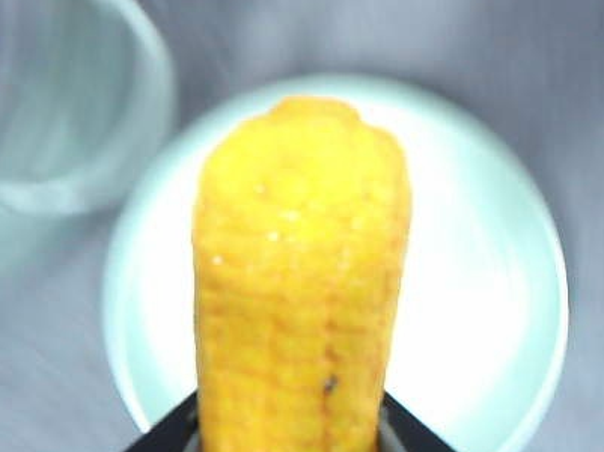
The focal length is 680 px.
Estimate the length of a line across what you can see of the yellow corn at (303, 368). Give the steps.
Physical size ≈ 2.8 cm
Edges: (198, 368), (384, 368)
Apparent size = 384 − 198 = 186 px
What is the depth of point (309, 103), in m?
0.103
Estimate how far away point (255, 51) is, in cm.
30.0
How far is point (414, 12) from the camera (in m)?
0.301
